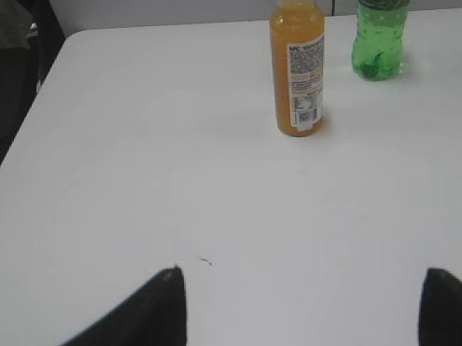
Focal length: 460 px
The axial distance from the jaws to the bottle at (x=297, y=21) is 33.4 cm.
Pointing the fingers straight at the bottle at (x=297, y=21) calls for a shift of 0.0 cm left and 6.2 cm up.
